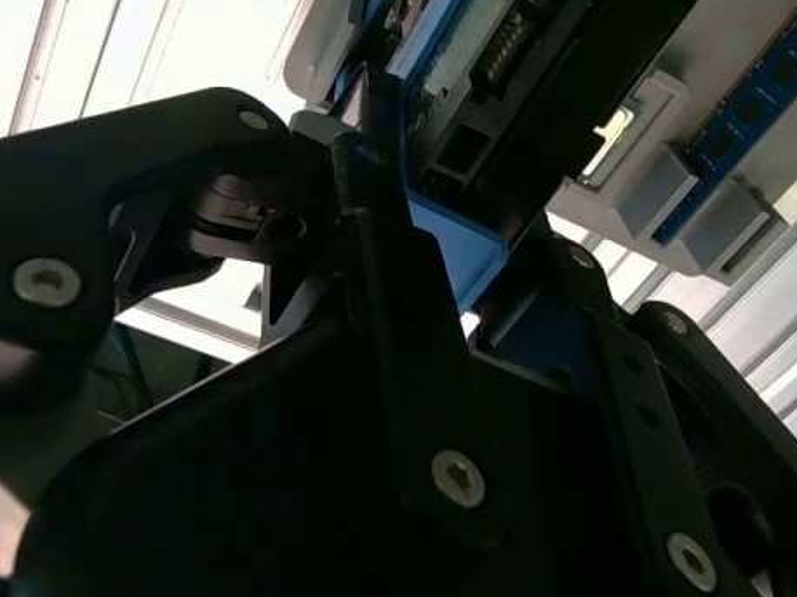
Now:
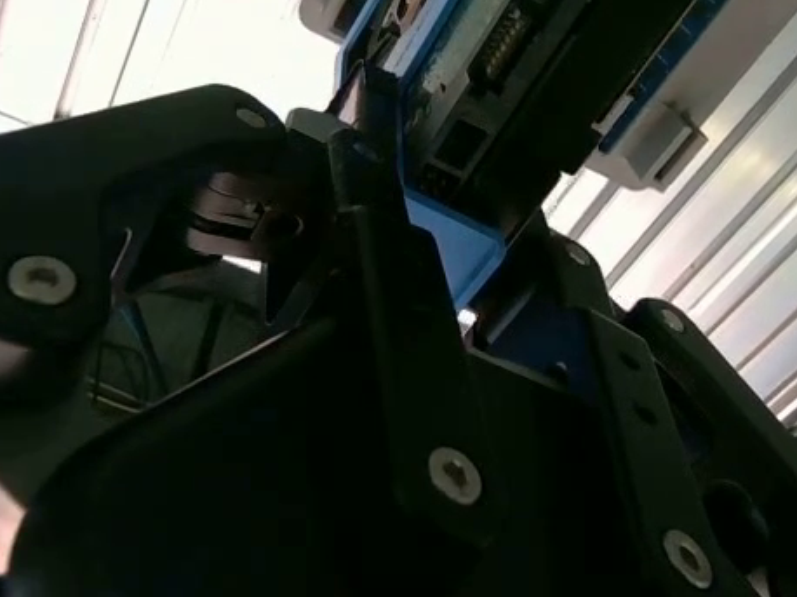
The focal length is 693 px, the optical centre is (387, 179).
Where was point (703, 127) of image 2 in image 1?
[778, 205]
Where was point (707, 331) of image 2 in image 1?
hidden
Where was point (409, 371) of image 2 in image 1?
on the gripper
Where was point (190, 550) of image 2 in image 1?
on the gripper
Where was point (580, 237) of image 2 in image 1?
hidden
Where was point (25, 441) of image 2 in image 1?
on the gripper
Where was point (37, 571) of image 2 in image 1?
on the gripper
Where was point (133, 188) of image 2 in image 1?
on the gripper
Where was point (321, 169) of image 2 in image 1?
on the gripper
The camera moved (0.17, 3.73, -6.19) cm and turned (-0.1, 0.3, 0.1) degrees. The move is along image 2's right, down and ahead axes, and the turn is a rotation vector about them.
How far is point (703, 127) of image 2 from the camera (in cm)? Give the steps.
In image 1: (778, 205)
Lens distortion: small
With the camera's turn undone = (778, 205) rotated by (0.1, -0.3, -0.1) degrees = (773, 203)
Shift in y = 203 - 127 = 76 px
Pixels from centre = 203 - 179 = 24 px
Depth = (focal length * move down - pixels from centre * move ahead) / shift = (693 * 3.73 - 24 * (-6.19)) / 76 = (2584.89 - (-148.56)) / 76 = 2733.45 / 76 = 36.0 cm
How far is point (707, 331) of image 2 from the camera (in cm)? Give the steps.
In image 1: hidden, so can't triangulate
Estimated depth: about 43.6 cm
